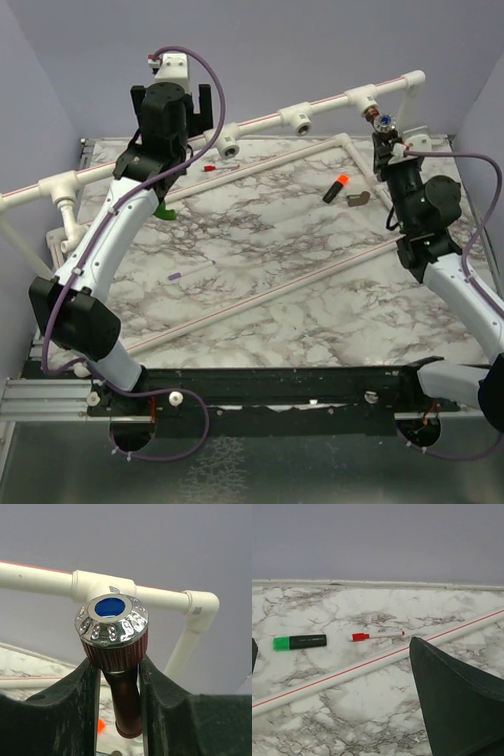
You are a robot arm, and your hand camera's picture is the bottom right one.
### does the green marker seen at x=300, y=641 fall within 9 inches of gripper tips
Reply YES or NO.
NO

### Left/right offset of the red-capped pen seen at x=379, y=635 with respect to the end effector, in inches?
right 3.0 inches

